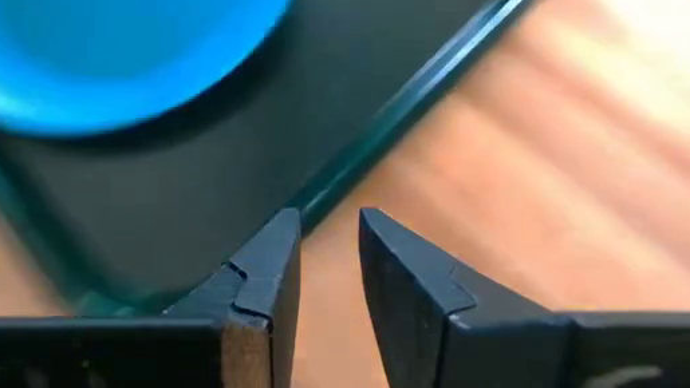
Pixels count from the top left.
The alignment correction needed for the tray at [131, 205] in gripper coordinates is 9.8 centimetres to the left and 5.5 centimetres down.
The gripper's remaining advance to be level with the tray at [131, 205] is 11.6 centimetres.
